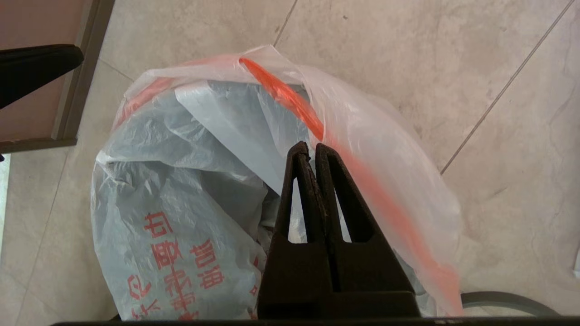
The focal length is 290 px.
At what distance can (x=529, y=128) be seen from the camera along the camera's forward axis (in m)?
0.371

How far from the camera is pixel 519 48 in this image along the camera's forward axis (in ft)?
1.185

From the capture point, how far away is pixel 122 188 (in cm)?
22.2

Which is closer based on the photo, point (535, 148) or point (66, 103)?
point (535, 148)

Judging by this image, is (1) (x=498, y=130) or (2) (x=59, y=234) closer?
(1) (x=498, y=130)

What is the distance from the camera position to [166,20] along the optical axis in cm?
49.7

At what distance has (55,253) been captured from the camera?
2.237 ft

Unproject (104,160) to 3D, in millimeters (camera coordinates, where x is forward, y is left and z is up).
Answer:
(217, 139, 3)

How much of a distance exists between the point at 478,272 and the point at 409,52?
12.88 inches

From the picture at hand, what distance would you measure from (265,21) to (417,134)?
0.284m

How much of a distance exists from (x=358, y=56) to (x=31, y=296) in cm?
95.9

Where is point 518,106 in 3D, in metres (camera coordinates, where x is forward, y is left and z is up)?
(0.370, -0.293, 0.074)

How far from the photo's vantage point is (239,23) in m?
0.462

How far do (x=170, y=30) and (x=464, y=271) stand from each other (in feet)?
1.986

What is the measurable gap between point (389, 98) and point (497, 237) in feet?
0.800

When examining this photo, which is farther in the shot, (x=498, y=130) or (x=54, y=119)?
(x=54, y=119)

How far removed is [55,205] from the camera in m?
0.652

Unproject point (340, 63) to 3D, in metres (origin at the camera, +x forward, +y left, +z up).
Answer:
(0.428, -0.072, 0.148)

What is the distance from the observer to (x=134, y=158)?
0.714 feet

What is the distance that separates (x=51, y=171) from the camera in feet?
2.089

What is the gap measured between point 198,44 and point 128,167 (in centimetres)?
33.3
